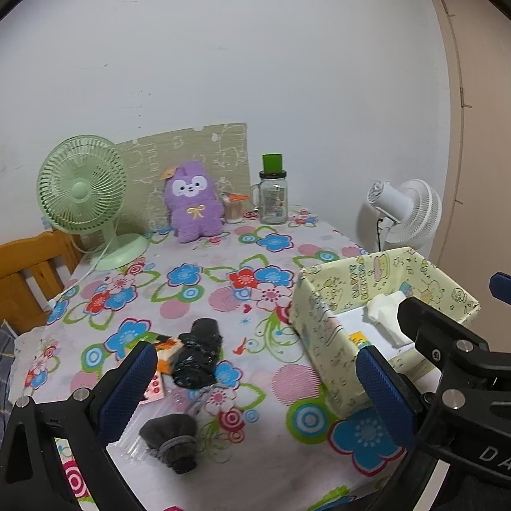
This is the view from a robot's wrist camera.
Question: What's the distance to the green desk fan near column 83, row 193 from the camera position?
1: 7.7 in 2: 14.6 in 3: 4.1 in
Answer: 2

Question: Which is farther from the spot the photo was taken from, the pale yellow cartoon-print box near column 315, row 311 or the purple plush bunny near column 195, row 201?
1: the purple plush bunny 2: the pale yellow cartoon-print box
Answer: 1

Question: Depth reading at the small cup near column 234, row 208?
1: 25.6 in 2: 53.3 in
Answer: 1

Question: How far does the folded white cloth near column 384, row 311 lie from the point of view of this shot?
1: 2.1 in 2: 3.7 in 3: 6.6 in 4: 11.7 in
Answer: 4

